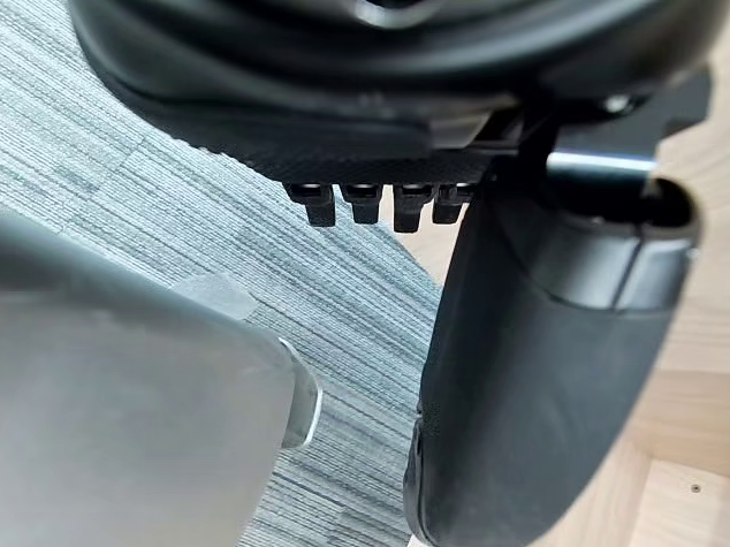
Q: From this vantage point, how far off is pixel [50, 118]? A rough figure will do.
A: 431 mm
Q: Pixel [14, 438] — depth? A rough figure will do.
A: 69 mm
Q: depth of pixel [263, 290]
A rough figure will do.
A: 481 mm
